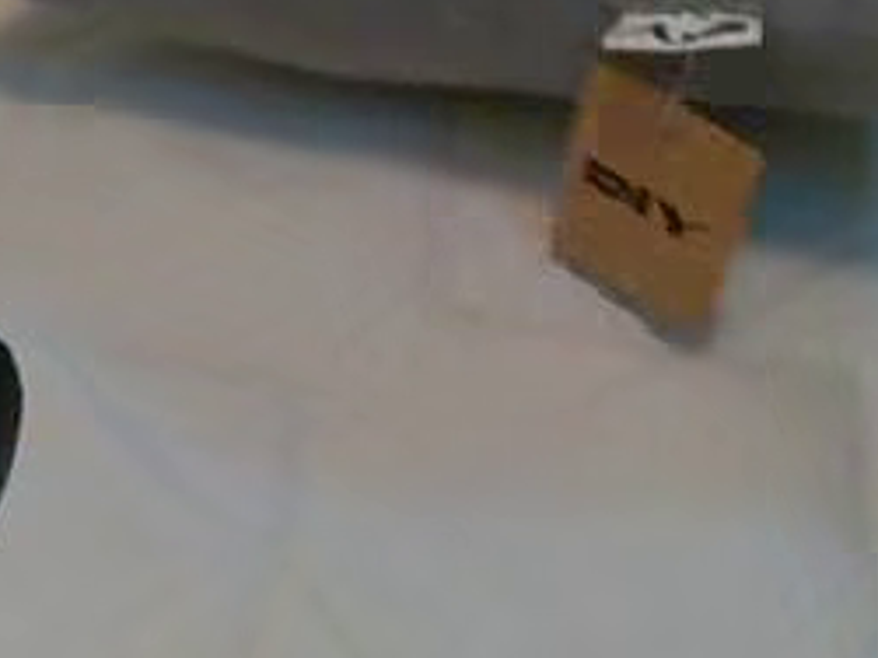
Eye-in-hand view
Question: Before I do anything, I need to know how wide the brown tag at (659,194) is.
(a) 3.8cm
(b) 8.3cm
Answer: (a) 3.8cm

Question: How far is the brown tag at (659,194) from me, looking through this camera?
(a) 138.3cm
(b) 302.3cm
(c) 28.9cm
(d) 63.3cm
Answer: (c) 28.9cm

